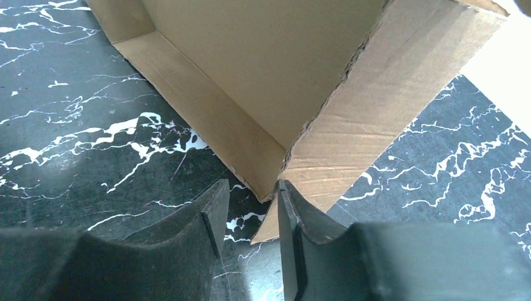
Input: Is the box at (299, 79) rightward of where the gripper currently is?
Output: Yes
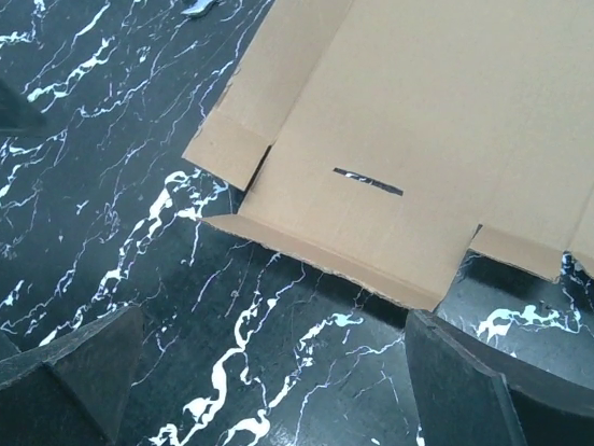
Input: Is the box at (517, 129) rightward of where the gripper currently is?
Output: Yes
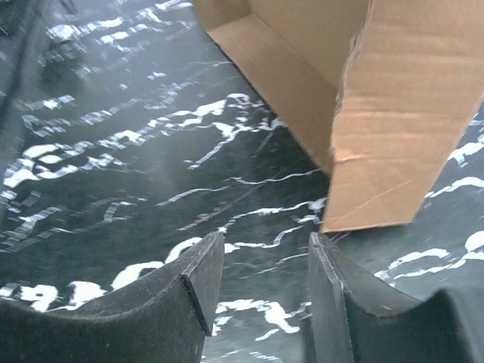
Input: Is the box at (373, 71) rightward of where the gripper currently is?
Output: Yes
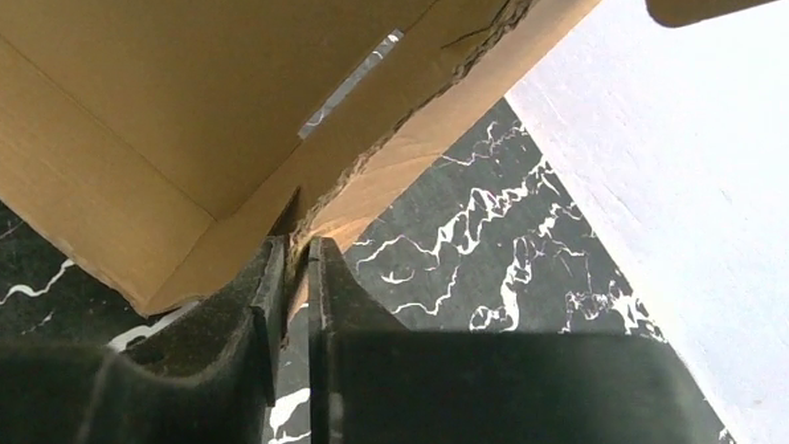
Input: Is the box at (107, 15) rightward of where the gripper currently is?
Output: No
